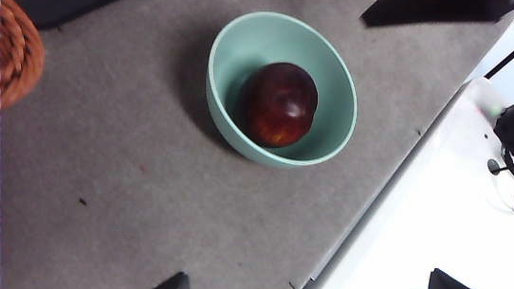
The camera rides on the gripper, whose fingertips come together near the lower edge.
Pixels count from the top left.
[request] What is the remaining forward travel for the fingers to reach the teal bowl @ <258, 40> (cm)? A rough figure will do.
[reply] 26 centimetres
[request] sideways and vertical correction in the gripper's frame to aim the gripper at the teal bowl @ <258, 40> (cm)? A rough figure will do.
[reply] Left by 4 centimetres, up by 5 centimetres
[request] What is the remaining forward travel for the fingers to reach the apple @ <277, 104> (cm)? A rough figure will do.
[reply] 20 centimetres
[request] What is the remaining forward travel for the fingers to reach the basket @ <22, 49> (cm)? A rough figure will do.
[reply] 13 centimetres
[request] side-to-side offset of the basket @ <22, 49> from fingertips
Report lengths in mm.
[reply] Left by 151 millimetres
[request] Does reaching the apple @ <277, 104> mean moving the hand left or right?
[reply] Left
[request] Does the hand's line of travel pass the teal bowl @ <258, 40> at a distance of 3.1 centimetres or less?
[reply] No
